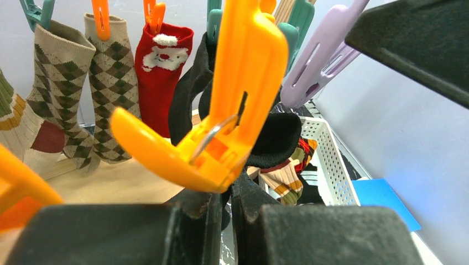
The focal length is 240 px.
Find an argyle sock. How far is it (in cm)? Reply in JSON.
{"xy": [113, 77], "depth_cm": 32.9}
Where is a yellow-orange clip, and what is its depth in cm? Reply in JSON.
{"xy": [202, 164], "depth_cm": 7.0}
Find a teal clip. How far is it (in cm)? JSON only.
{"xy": [38, 16], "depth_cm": 26.6}
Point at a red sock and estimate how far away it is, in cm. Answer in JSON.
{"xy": [163, 49], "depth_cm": 29.9}
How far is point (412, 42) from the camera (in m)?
0.079
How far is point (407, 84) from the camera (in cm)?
64.1
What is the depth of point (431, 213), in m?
0.634
